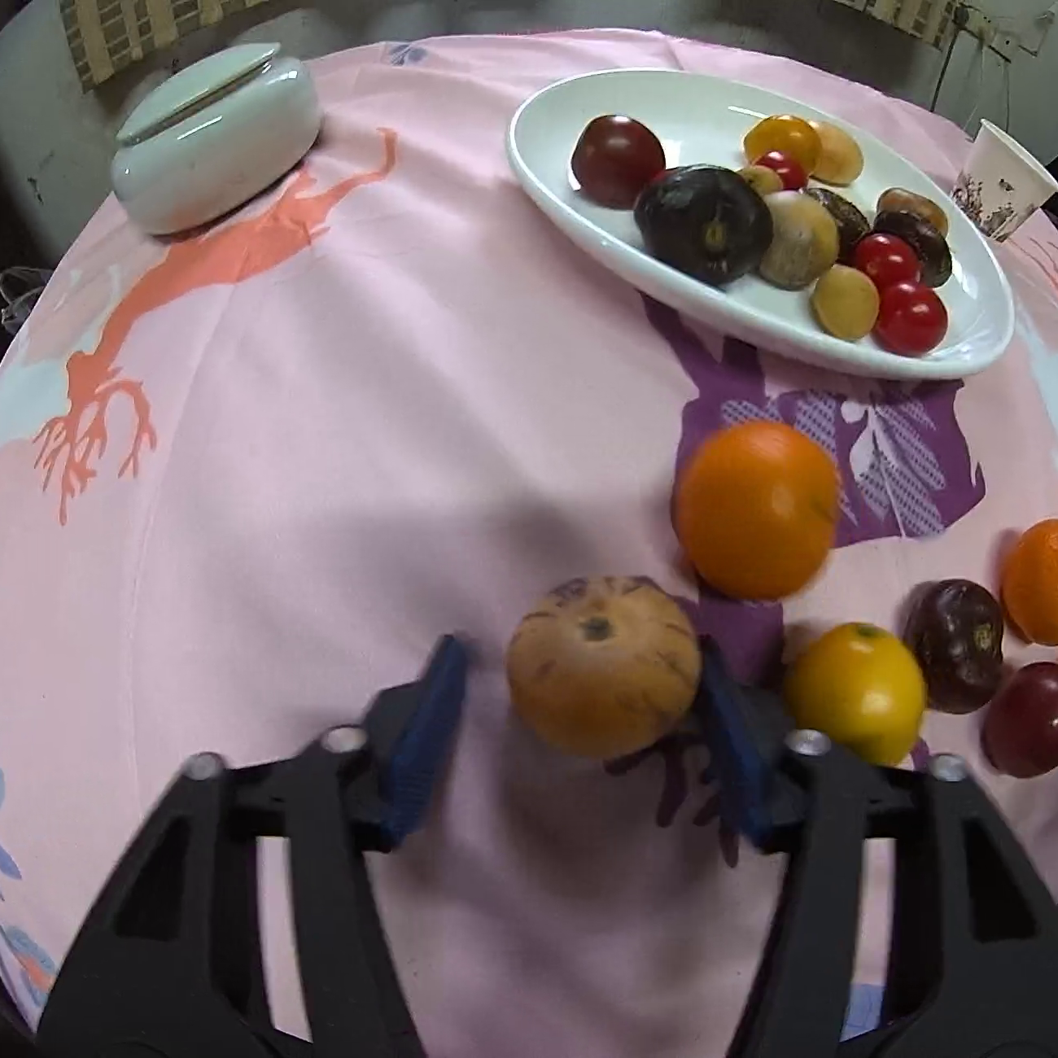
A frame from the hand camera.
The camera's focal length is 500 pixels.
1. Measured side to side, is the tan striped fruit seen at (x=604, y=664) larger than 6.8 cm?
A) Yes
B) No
B
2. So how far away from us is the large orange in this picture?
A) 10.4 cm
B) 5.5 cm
A
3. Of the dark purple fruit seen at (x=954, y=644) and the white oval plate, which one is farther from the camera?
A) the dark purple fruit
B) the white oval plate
B
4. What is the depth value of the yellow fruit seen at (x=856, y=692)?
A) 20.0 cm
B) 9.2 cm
B
